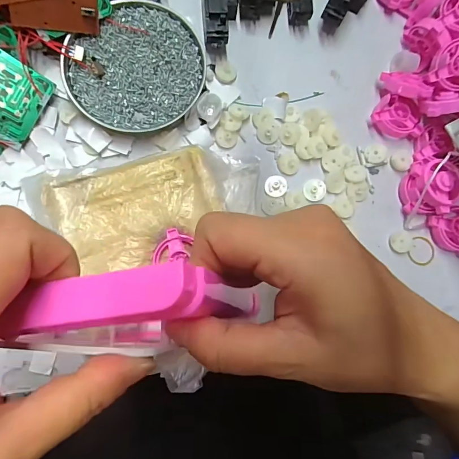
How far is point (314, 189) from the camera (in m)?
0.362
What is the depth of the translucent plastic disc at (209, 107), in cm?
36.0
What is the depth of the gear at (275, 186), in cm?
36.4
